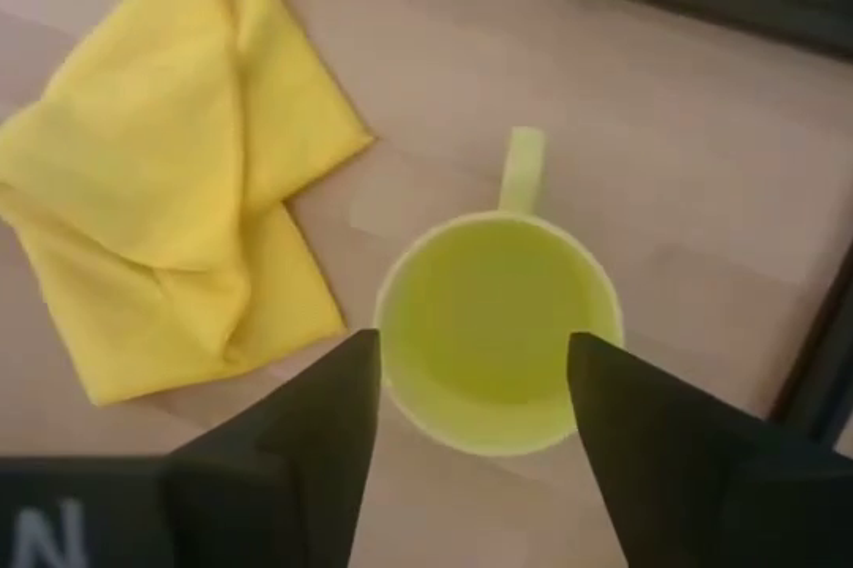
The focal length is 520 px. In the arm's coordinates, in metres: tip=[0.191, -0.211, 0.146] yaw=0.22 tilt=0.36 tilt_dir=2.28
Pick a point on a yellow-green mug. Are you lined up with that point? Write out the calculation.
Yellow-green mug: pixel (455, 316)
Going straight down, the gripper lands at: (493, 317)
Gap right in the image ≈ -0.016 m
Gap up in the image ≈ 0.001 m
Image right, in the arm's axes = (cos(yaw), sin(yaw)) = (cos(0.22), sin(0.22)) = (0.976, 0.218)
Image up, in the arm's axes = (-sin(yaw), cos(yaw)) = (-0.218, 0.976)
Move = gap right × image right + gap up × image up = -0.016 × (0.976, 0.218) + 0.001 × (-0.218, 0.976) = (-0.016, -0.003) m
Goal = tip + move = (0.191, -0.211) + (-0.016, -0.003) = (0.175, -0.214) m
Length of the move = √((-0.016)² + (-0.003)²) = 0.016 m
Lined up (within 0.02 m)? 0.016 < 0.02, so yes
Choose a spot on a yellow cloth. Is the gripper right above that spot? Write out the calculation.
Yellow cloth: pixel (190, 120)
Going straight down, the gripper lands at: (493, 317)
Gap right in the image ≈ -0.157 m
Gap up in the image ≈ 0.096 m
Image right, in the arm's axes = (cos(yaw), sin(yaw)) = (cos(0.22), sin(0.22)) = (0.976, 0.218)
Image up, in the arm's axes = (-sin(yaw), cos(yaw)) = (-0.218, 0.976)
Move = gap right × image right + gap up × image up = -0.157 × (0.976, 0.218) + 0.096 × (-0.218, 0.976) = (-0.174, 0.059) m
Goal = tip + move = (0.191, -0.211) + (-0.174, 0.059) = (0.017, -0.152) m
Length of the move = √((-0.174)² + 0.059²) = 0.184 m
Lined up (within 0.02 m)? 0.184 ≥ 0.02, so no
